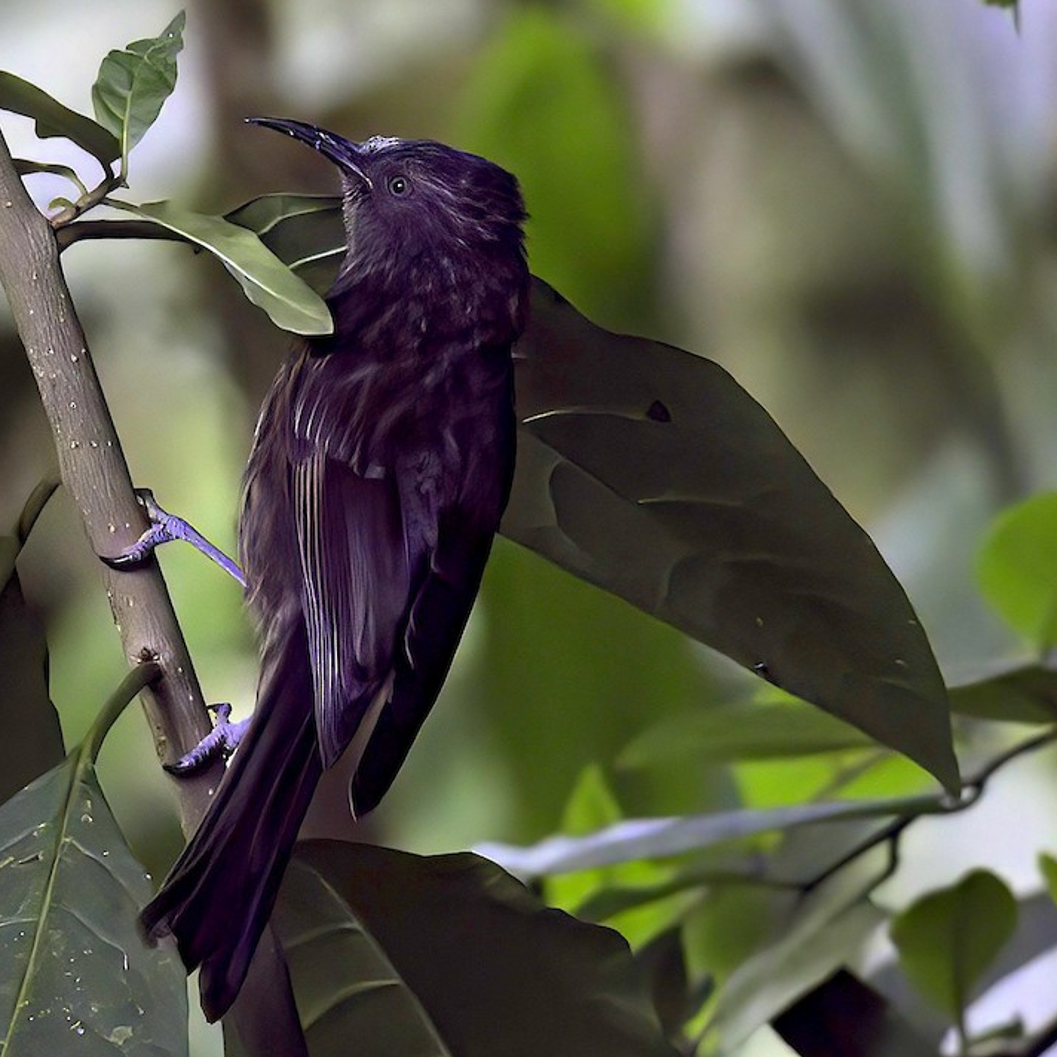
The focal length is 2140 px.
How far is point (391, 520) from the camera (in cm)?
36.7
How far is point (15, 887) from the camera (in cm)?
34.1
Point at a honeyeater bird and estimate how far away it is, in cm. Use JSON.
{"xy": [360, 517], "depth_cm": 36.7}
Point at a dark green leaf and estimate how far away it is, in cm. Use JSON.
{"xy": [711, 526], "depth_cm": 39.9}
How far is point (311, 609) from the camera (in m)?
0.363
